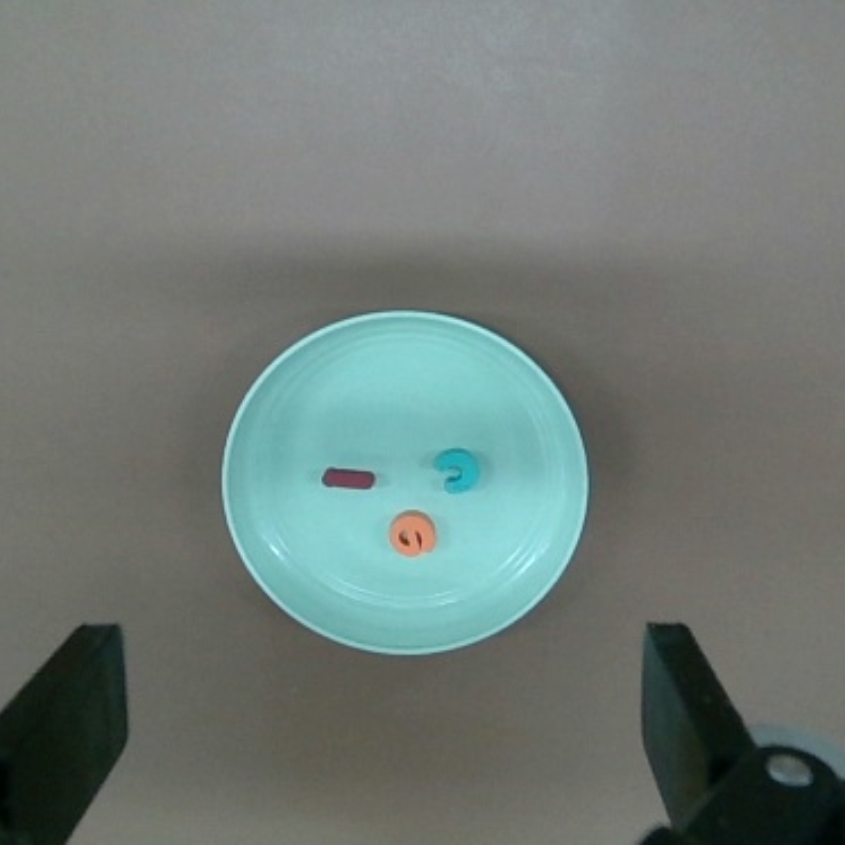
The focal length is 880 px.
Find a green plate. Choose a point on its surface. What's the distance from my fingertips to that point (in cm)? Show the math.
Where the fingertips would meet: pixel (386, 643), depth ≈ 16.4 cm
Green plate: pixel (377, 393), depth ≈ 48.5 cm
Ahead = object depth - fingertip depth = 48.5 - 16.4 = 32.1 cm
Right of the fingertips ≈ -2.5 cm
Down from the fingertips ≈ -1.7 cm
Distance = √(ahead² + right² + down²) = √(32.1² + (-2.5)² + (-1.7)²) = 32.2 cm
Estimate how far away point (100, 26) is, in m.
0.45
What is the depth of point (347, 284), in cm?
47.9
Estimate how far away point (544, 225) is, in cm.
47.2
